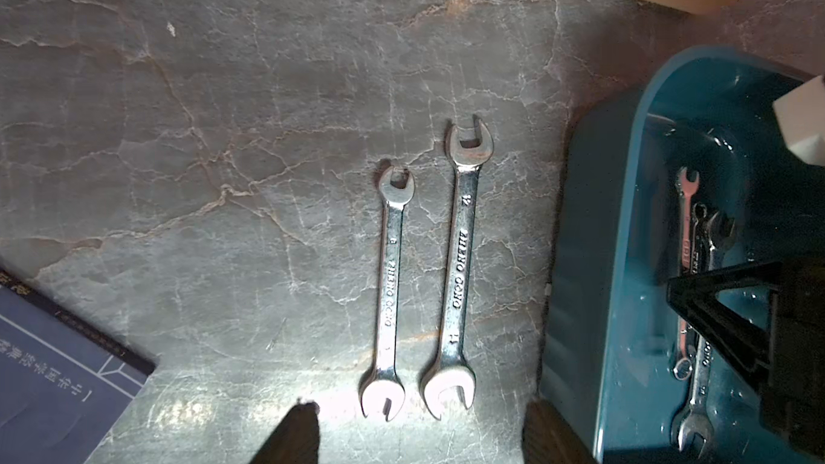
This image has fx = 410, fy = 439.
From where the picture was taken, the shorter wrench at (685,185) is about 10 inches away.
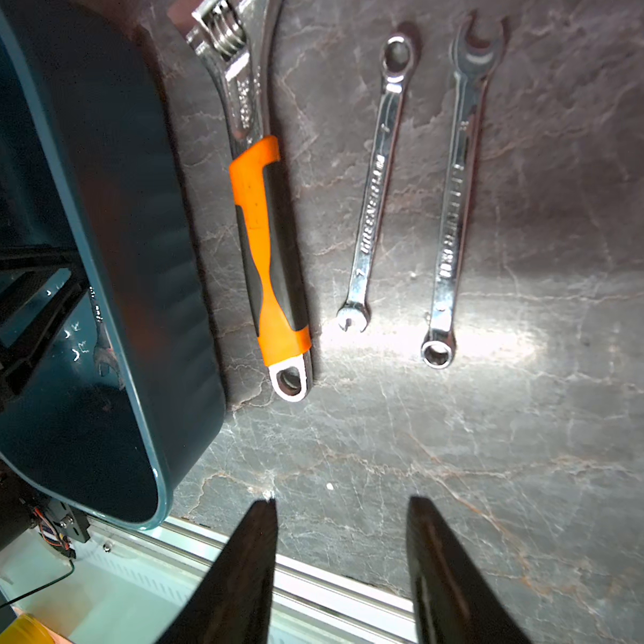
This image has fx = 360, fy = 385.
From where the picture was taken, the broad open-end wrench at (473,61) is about 5 inches away.
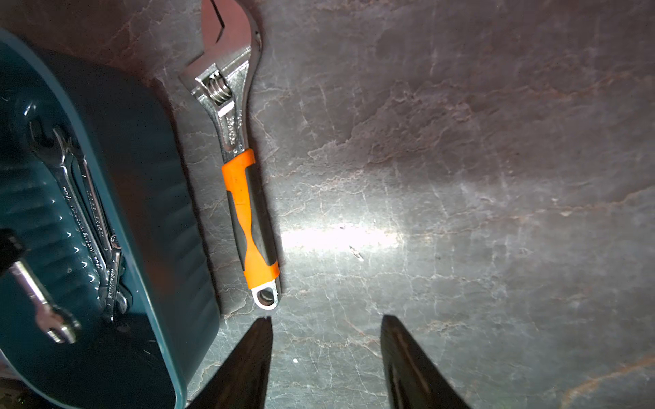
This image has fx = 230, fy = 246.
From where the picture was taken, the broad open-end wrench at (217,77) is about 5 inches away.
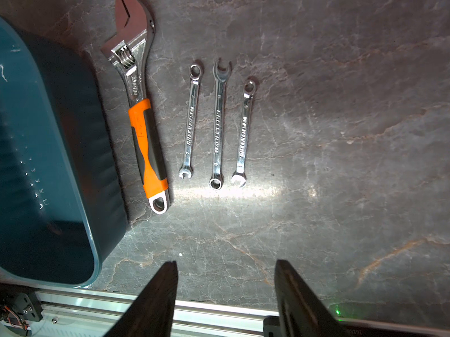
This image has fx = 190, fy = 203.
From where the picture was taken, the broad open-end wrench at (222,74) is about 7 inches away.
